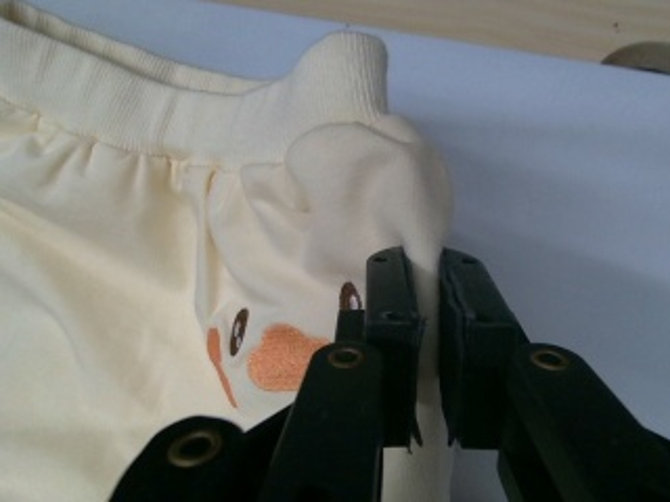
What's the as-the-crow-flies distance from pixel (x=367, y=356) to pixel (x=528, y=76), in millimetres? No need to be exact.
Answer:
175 mm.
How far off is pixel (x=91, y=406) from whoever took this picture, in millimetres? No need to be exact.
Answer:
193 mm.
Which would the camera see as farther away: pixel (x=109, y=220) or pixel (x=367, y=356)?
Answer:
Pixel (x=109, y=220).
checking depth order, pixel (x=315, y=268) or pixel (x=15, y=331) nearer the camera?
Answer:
Pixel (x=315, y=268).
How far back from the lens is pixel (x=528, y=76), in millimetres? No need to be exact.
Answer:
194 mm.
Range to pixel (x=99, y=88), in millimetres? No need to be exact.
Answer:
250 mm.
